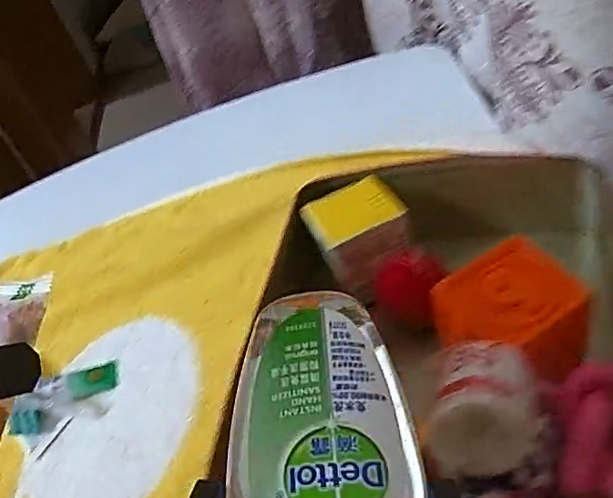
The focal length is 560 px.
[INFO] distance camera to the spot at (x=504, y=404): 18.0cm
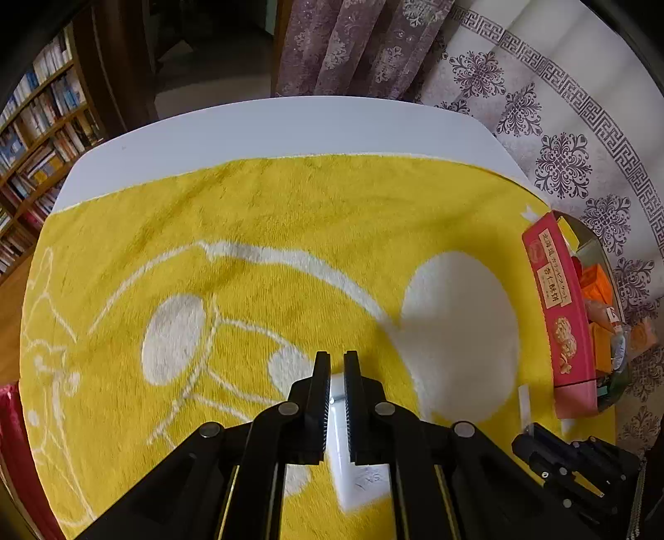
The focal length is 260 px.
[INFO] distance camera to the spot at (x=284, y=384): 16.2cm
